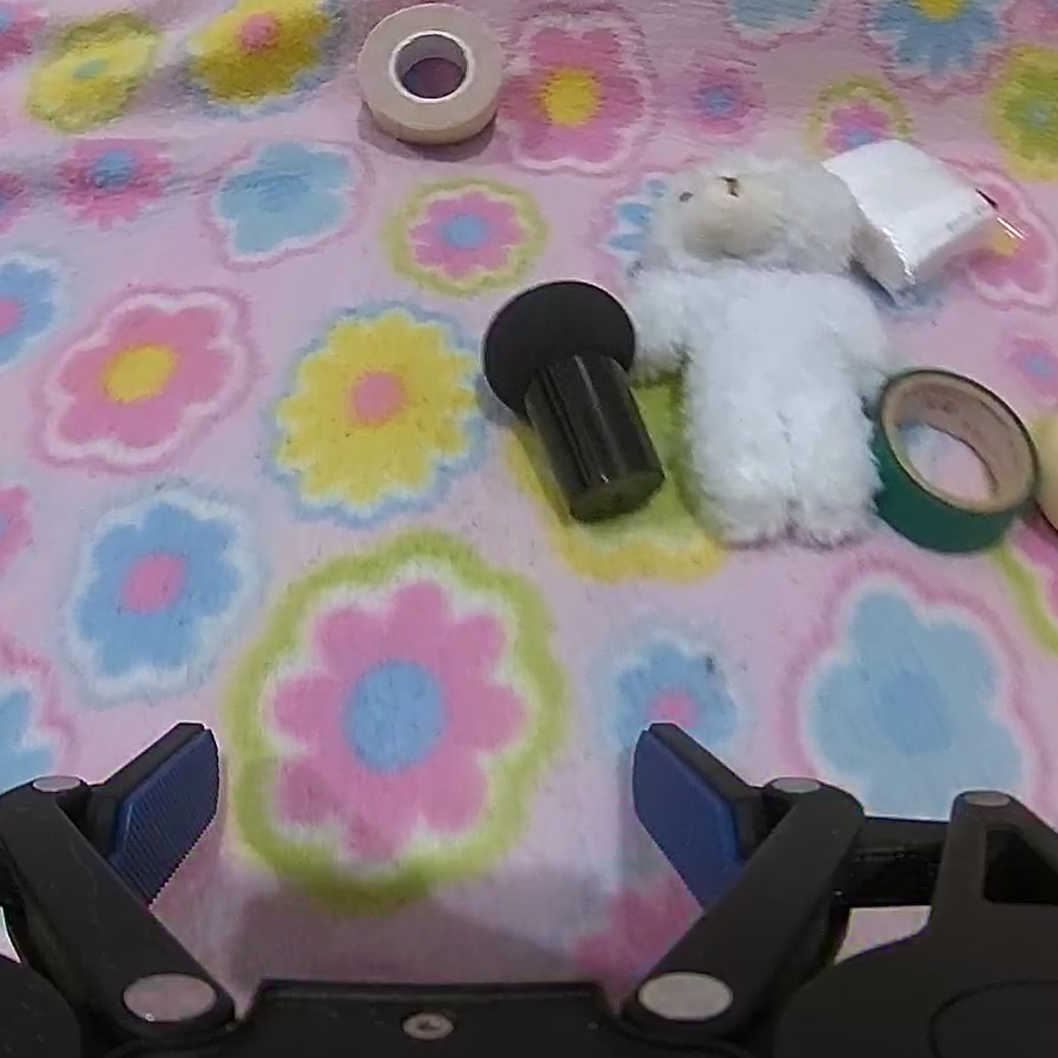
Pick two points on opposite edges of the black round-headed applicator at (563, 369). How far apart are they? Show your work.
Actual size ≈ 5.7 cm
Opposite edges: (542, 285), (601, 519)
Apparent size = √((601 − 542)² + (519 − 285)²) = 241 px
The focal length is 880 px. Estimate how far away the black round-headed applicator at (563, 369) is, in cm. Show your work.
Distance = focal length × actual size / apparent size = 880 × 5.7 / 241 = 20.8 cm
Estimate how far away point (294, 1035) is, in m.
0.057
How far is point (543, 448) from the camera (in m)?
0.215
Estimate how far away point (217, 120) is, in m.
0.284
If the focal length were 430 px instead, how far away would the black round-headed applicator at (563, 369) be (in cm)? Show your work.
Distance = focal length × actual size / apparent size = 430 × 5.7 / 241 = 10.2 cm
